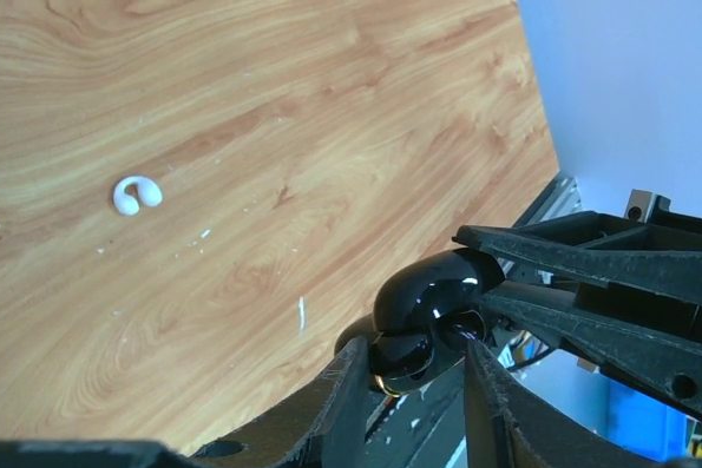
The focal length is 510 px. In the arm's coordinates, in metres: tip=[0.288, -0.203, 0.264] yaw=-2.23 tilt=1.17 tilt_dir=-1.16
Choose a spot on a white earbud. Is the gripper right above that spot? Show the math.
White earbud: at (149, 193)
Spot straight below the gripper: (408, 346)
Error right in the image ~ 0.017 m (measured parallel to the ground, though from here the point appears left of the landing spot)
Error up in the image ~ 0.084 m
Image right, in the arm's axes = (cos(yaw), sin(yaw)) = (cos(-2.23), sin(-2.23)) = (-0.612, -0.790)
Image up, in the arm's axes = (-sin(yaw), cos(yaw)) = (0.790, -0.612)
Move = error right * image right + error up * image up = 0.017 * (-0.612, -0.790) + 0.084 * (0.790, -0.612) = (0.056, -0.065) m
New position = tip + move = (0.288, -0.203) + (0.056, -0.065) = (0.344, -0.268) m
Distance to move = sqrt(0.056**2 + (-0.065)**2) = 0.086 m
Lined up (within 0.02 m)? 0.086 >= 0.02, so no
